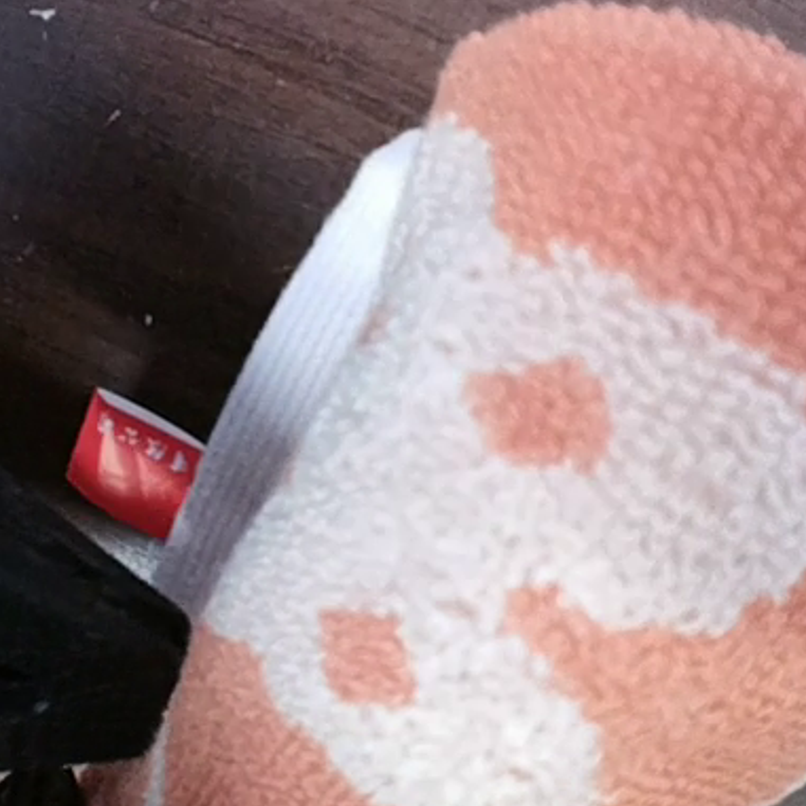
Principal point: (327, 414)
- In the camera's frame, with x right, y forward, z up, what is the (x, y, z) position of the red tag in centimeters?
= (-2.6, 9.6, -0.6)
